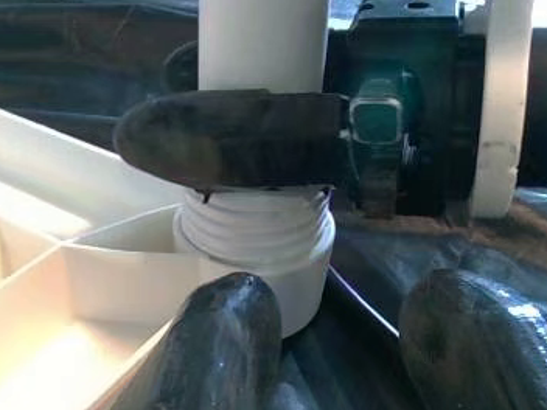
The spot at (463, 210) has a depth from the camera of 164 millimetres.
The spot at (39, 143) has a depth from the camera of 247 millimetres.
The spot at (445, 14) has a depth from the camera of 153 millimetres.
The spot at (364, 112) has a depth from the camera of 150 millimetres.
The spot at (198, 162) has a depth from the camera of 166 millimetres.
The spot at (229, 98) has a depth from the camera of 165 millimetres.
